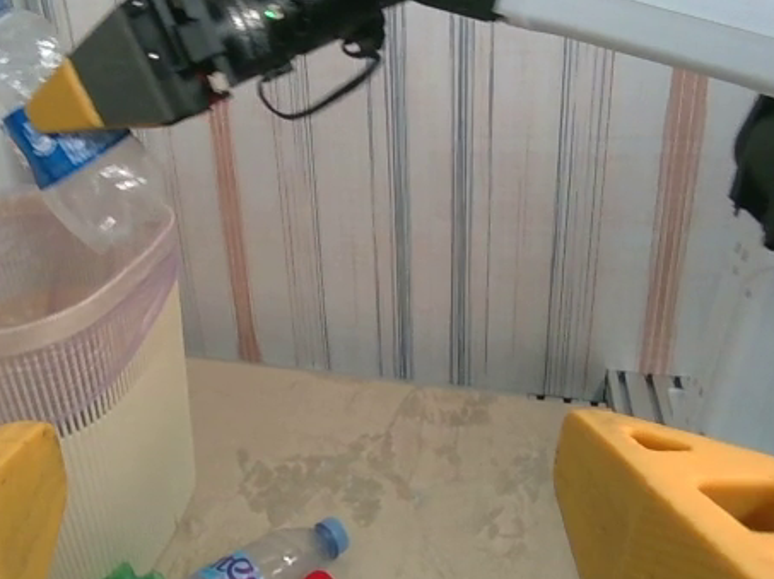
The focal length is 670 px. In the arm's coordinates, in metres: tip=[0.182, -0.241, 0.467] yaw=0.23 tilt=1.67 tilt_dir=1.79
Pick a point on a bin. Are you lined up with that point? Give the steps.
Bin: at (99, 376)
Spot straight below the gripper: below the picture
Gap right in the picture ≈ -0.171 m
Gap up in the picture ≈ 0.337 m
Picture right, in the arm's axes = (cos(yaw), sin(yaw)) = (cos(0.23), sin(0.23)) = (0.974, 0.228)
Picture up, in the arm's axes = (-sin(yaw), cos(yaw)) = (-0.228, 0.974)
Move = gap right * picture right + gap up * picture up = -0.171 * (0.974, 0.228) + 0.337 * (-0.228, 0.974) = (-0.243, 0.289) m
Target = tip + move = (0.182, -0.241) + (-0.243, 0.289) = (-0.061, 0.048) m
Distance to move = sqrt((-0.243)^2 + 0.289^2) = 0.378 m
Lined up (within 0.02 m)? 0.378 >= 0.02, so no
